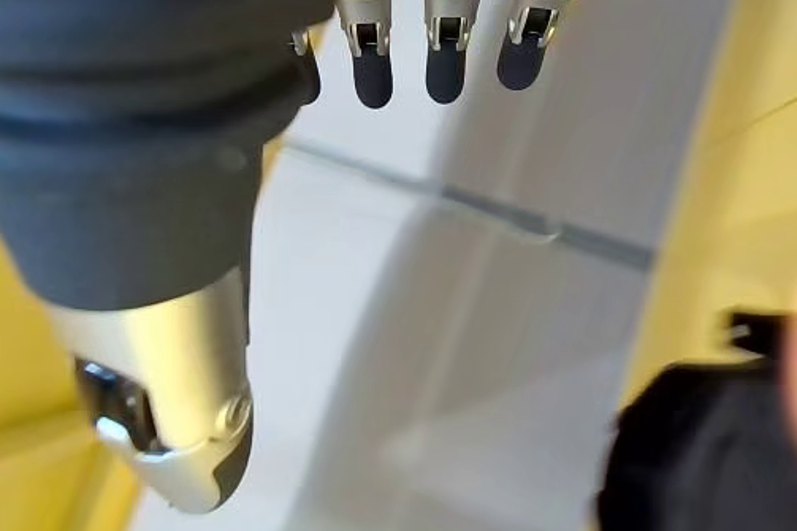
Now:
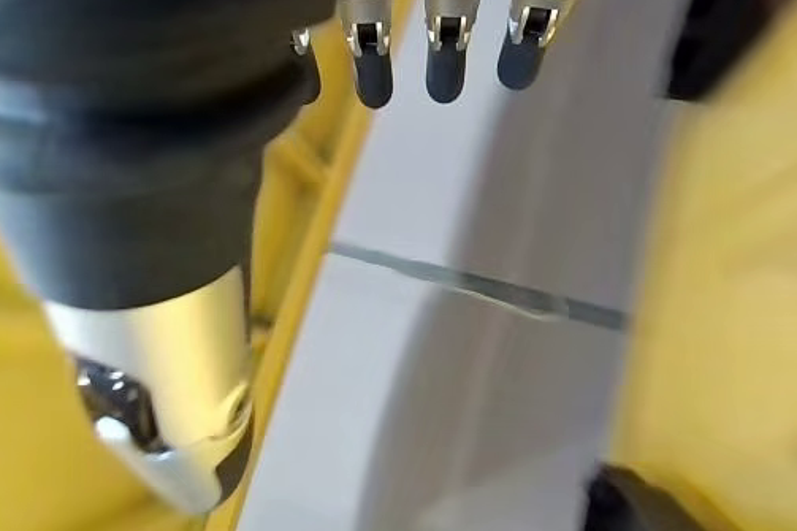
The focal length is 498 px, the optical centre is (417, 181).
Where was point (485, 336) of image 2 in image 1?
[472, 259]
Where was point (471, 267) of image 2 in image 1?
[456, 182]
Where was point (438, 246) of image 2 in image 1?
[417, 157]
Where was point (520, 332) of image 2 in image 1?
[510, 255]
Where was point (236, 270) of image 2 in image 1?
on the gripper
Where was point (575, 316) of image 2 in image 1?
[572, 240]
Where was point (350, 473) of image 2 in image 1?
[318, 396]
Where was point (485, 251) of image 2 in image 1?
[476, 167]
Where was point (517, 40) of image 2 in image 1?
on the gripper
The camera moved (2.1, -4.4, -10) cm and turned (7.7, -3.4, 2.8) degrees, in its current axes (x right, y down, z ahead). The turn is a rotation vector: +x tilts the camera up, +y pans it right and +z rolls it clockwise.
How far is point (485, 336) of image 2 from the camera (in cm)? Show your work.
In image 1: (472, 259)
Lens distortion: small
Without the rotation = (472, 259) rotated by (-7.7, 3.4, -2.8) degrees = (510, 327)
Shift in x = 510 - 485 = 25 px
Pixels from centre = 510 - 417 = 93 px
Depth = (focal length × move right - pixels from centre × move ahead) / shift = (498 × 2.1 - 93 × (-10)) / 25 = (1045.8 - (-930)) / 25 = 1975.8 / 25 = 79.0 cm
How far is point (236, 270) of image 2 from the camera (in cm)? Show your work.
In image 1: it moves with the camera, so can't triangulate
Estimated depth ≈ 7.2 cm
